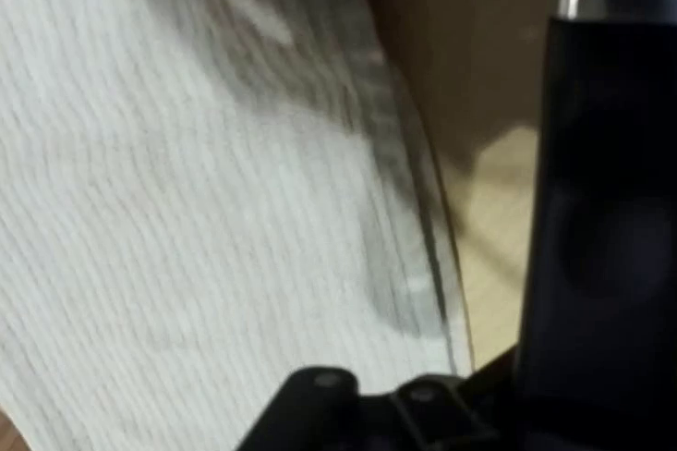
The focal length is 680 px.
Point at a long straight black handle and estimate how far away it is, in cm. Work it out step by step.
Position in the image: (637, 76)
Edges: (606, 414), (645, 23)
Apparent size = sqrt((645 - 606)**2 + (414 - 23)**2) = 393 px
Physical size ~ 6.7 cm
Distance = focal length * physical size / apparent size = 680 * 6.7 / 393 = 11.6 cm
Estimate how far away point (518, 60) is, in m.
0.191
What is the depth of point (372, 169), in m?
0.213
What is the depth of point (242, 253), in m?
0.241
